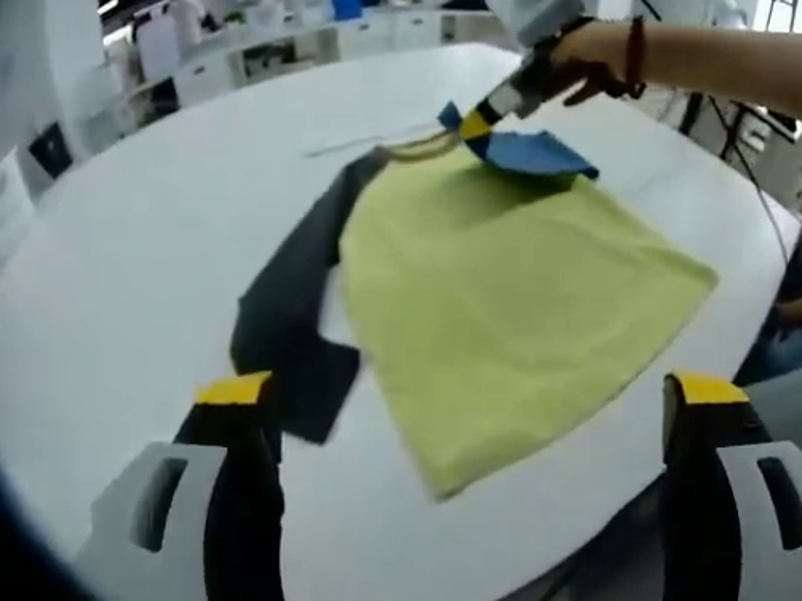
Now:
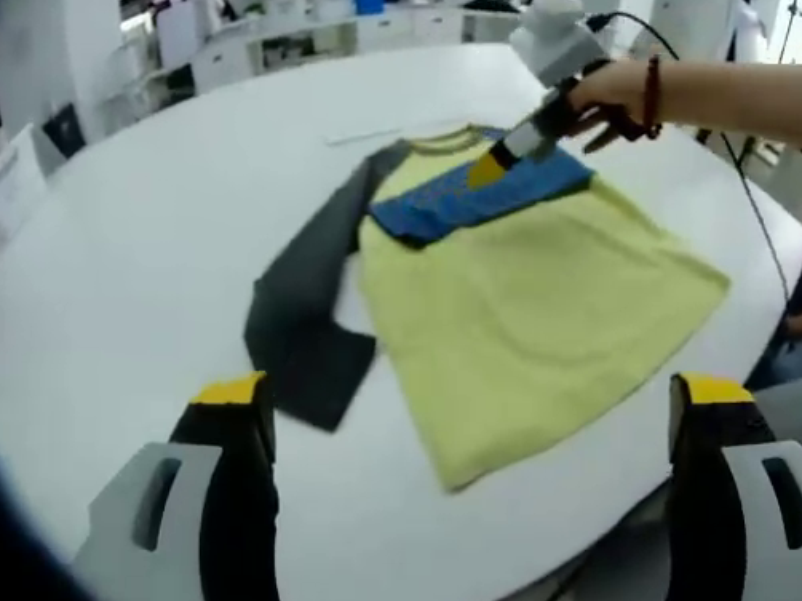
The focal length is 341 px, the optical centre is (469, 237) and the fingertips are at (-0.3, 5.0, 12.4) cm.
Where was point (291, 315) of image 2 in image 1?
[276, 331]
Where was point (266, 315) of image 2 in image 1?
[251, 332]
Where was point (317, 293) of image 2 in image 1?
[300, 307]
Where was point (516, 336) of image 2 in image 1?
[501, 341]
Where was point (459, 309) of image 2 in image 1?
[442, 316]
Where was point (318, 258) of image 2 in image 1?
[300, 271]
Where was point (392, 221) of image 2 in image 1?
[372, 230]
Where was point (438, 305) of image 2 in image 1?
[420, 313]
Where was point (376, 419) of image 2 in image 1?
[363, 430]
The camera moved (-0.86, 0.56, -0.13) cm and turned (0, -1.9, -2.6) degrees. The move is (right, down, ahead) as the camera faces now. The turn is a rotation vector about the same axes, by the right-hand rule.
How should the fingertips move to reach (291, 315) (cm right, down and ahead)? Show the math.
In image 1: (276, 331)
Lens distortion: too large to triangulate
Depth: about 24.4 cm
Right of the camera: about -14.4 cm
Down from the camera: about 6.4 cm
Offset = (right, down, depth) - fingertips = (-14.4, 6.4, 24.4) - (-0.3, 5.0, 12.4) = (-14.1, 1.4, 12.0) cm
Between the fingers? no
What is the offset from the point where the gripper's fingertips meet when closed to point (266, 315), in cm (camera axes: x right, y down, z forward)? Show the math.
In image 1: (251, 332)
Lens distortion: too large to triangulate
Depth: about 23.3 cm
Right of the camera: about -16.4 cm
Down from the camera: about 6.3 cm
Offset = (right, down, depth) - fingertips = (-16.4, 6.3, 23.3) - (-0.3, 5.0, 12.4) = (-16.1, 1.3, 10.9) cm
Between the fingers? no
